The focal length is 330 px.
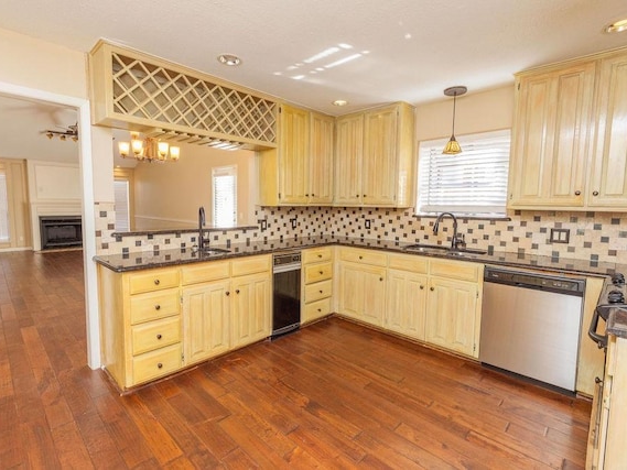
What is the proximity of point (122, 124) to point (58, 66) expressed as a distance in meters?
0.54

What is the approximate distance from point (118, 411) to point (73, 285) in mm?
3784

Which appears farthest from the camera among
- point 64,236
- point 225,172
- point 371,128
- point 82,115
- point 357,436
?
point 64,236

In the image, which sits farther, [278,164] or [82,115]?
[278,164]

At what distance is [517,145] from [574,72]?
1.97ft

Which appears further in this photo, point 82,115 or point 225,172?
point 225,172

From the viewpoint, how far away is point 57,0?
69.1 inches

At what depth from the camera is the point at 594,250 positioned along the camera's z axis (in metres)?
2.71

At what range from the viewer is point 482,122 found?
10.7 ft

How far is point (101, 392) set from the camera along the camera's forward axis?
2258mm

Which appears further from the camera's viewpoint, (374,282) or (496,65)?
(374,282)

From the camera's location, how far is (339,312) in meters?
3.84

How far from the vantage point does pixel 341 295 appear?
3.80m

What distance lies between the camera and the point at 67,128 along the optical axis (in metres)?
5.99

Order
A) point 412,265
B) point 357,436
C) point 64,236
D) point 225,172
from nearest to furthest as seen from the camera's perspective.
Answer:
point 357,436, point 412,265, point 225,172, point 64,236

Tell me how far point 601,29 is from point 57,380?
439 cm

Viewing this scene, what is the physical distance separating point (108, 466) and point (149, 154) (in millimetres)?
4374

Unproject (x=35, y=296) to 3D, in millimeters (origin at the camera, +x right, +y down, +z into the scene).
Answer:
(-3802, 843, 4352)

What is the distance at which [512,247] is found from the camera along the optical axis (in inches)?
121

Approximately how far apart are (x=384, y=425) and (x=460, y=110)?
2.99 m

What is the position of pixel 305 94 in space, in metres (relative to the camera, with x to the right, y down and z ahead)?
(-0.08, -1.41, 3.28)

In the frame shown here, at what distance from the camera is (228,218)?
5397 mm

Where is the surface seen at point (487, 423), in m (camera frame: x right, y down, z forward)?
(1.07, 1.16, 2.07)
